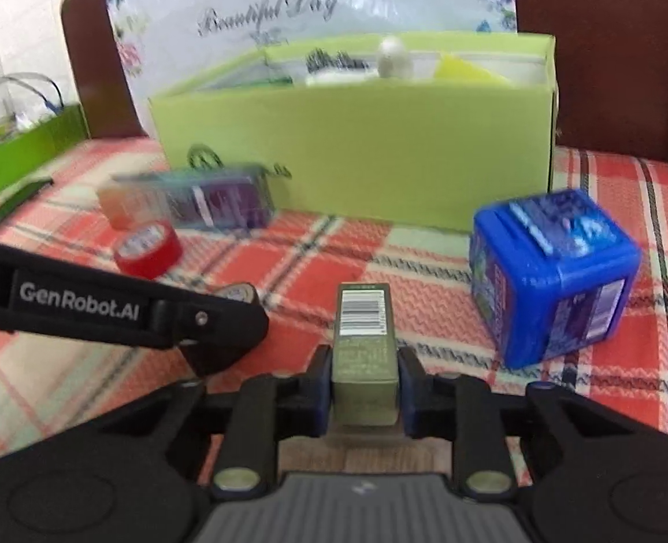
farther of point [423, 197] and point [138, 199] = point [138, 199]
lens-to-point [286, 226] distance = 28.0 centimeters
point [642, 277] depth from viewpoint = 18.4 centimeters
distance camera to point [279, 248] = 26.1 centimeters
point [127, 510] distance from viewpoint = 4.8 centimeters
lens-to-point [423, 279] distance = 22.1 centimeters
